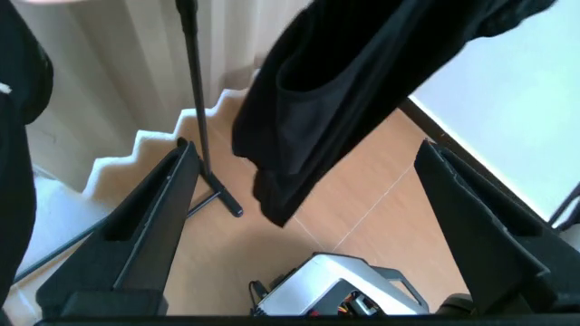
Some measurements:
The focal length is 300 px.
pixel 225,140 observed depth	1.29 m
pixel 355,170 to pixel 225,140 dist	0.60 m
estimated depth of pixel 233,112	1.35 m
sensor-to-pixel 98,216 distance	1.06 m
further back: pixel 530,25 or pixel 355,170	Pixel 355,170
